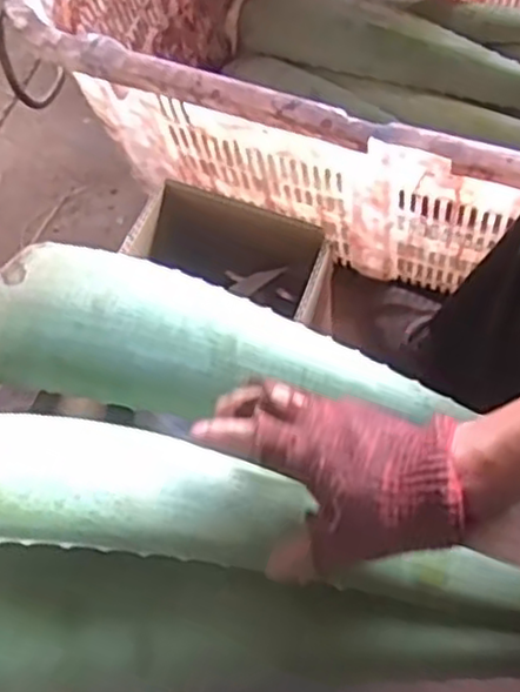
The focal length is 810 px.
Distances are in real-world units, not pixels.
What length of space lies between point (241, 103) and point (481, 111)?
0.407 metres

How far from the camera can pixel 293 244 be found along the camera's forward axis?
0.671m

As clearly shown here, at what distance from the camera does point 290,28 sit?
98.9 centimetres

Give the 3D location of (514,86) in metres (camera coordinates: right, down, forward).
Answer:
(0.314, -0.322, 0.937)

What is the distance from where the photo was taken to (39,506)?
0.507 meters

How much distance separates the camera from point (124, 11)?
2.777ft

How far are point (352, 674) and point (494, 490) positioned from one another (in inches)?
6.64

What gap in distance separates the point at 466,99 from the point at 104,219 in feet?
1.539

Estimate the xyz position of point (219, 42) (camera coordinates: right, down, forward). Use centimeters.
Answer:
(-5.7, -41.2, 106.9)

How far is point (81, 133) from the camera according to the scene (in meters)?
0.987

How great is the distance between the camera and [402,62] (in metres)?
0.957

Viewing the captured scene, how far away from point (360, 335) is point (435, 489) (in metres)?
0.499

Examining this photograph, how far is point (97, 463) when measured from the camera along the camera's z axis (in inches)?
20.88

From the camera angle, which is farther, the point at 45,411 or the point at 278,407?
the point at 45,411

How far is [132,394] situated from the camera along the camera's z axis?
1.892 ft

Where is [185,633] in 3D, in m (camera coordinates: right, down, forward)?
(-0.039, 0.163, 0.512)

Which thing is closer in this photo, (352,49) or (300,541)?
(300,541)

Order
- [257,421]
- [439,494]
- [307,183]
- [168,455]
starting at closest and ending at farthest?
[439,494], [257,421], [168,455], [307,183]

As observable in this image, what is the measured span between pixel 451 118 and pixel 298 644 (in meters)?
0.646

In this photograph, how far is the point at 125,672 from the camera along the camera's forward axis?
50.5 cm

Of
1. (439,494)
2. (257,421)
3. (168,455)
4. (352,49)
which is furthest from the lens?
(352,49)

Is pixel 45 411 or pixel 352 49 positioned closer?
pixel 45 411

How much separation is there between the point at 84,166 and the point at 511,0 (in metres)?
0.607
